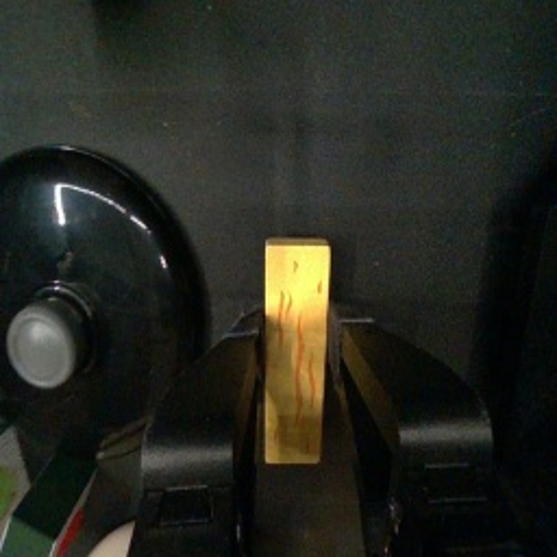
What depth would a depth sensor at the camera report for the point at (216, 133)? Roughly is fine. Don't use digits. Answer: fifteen centimetres
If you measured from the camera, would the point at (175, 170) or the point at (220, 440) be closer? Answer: the point at (220, 440)
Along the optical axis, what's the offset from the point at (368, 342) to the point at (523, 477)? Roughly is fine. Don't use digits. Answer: six centimetres
